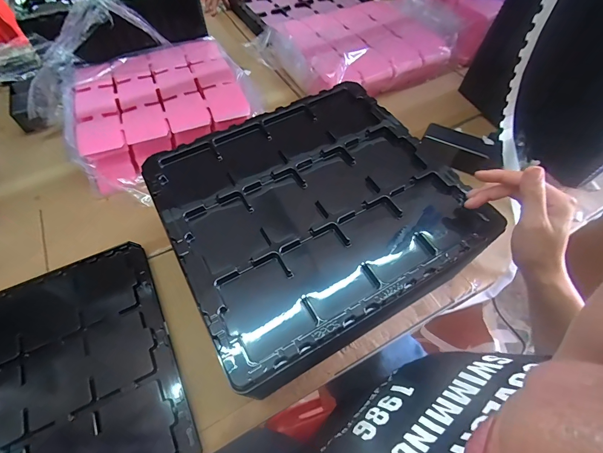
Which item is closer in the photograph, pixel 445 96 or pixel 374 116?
pixel 374 116

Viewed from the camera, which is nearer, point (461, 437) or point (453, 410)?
point (461, 437)

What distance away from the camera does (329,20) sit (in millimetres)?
801

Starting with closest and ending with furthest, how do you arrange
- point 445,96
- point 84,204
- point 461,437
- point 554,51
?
point 461,437 → point 554,51 → point 84,204 → point 445,96

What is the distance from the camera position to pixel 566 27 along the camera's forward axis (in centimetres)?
40.5

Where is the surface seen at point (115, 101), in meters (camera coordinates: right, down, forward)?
(-0.371, -0.248, 0.617)

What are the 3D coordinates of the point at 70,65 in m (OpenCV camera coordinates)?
(-0.489, -0.341, 0.654)

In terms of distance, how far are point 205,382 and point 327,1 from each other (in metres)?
1.05

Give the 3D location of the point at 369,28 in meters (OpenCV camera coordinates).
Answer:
(0.166, -0.488, 0.783)

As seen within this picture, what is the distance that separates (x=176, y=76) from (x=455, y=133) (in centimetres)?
57.9

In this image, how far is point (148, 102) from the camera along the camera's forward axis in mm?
617

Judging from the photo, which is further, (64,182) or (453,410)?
(64,182)

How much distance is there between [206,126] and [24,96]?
396 mm

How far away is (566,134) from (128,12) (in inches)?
34.92

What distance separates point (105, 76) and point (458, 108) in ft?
2.55

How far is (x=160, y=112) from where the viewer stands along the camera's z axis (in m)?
0.60

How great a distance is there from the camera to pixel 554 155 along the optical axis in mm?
653

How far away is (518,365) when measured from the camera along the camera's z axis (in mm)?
276

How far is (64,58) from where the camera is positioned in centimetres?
63.4

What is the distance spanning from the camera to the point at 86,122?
1.911ft

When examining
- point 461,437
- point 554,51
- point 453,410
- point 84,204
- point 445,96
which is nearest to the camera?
point 461,437

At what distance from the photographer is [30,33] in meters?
0.61

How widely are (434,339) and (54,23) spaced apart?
108.0 cm
